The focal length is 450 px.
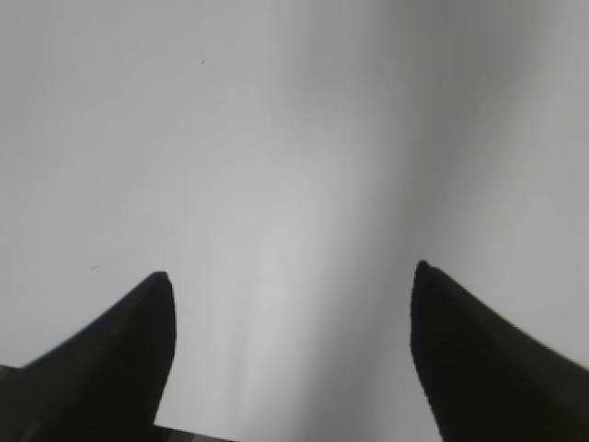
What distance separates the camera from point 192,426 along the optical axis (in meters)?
0.341

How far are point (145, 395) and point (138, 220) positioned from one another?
0.229 metres

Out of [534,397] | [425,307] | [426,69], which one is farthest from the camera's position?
[426,69]

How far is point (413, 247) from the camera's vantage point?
0.299 metres

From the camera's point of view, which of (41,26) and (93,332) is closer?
(93,332)

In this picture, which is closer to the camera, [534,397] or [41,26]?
[534,397]

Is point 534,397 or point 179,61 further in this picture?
point 179,61

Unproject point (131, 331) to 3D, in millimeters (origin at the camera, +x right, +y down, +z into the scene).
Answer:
(-33, 26, 91)

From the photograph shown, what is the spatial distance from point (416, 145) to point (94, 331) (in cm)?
23.8

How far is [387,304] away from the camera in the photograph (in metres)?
0.309

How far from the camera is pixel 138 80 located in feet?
0.967

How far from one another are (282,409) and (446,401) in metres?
0.259

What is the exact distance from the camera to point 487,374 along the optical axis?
80mm

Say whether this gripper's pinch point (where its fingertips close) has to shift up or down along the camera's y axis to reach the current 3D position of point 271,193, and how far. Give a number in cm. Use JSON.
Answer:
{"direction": "up", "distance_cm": 3.2}

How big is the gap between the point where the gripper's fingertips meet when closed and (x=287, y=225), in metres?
0.184

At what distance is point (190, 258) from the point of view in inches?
12.43

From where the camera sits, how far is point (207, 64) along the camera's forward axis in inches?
11.37

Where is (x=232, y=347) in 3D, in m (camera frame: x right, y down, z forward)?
(-0.046, 0.103, 0.326)

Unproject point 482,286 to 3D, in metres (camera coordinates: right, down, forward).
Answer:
(0.123, 0.055, 0.300)

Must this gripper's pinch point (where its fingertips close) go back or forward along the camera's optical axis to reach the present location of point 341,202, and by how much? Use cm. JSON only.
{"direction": "forward", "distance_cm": 17.7}

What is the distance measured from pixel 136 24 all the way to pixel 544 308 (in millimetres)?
321

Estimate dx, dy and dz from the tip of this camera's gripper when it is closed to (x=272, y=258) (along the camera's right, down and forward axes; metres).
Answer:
(-0.015, 0.012, 0.189)

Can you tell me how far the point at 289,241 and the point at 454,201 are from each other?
0.111 metres

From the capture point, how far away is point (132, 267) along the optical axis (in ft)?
1.053

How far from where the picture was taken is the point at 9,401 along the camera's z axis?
66 mm

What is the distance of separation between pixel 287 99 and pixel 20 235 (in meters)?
0.213

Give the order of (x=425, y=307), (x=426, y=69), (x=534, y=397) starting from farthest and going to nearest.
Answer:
(x=426, y=69) > (x=425, y=307) > (x=534, y=397)
